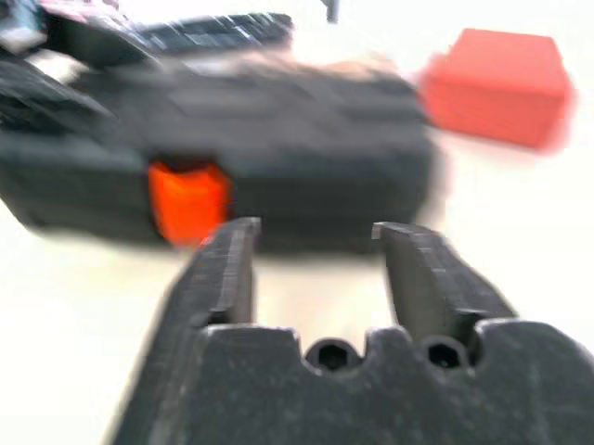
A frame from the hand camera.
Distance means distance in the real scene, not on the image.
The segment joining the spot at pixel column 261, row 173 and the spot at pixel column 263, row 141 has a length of 1.7 centimetres.
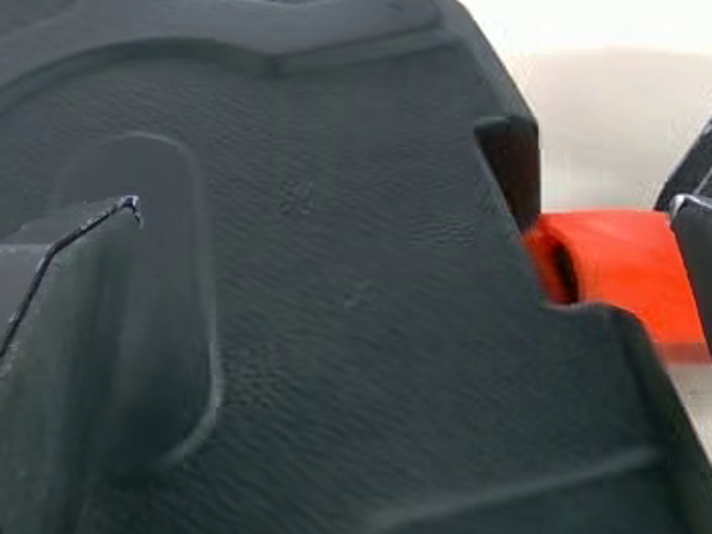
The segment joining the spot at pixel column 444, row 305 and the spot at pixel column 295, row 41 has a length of 6.0 centimetres.
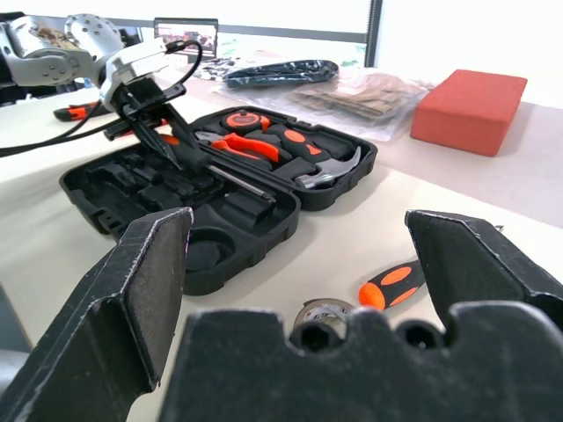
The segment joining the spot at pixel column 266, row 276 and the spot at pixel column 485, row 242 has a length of 22.6 centimetres.
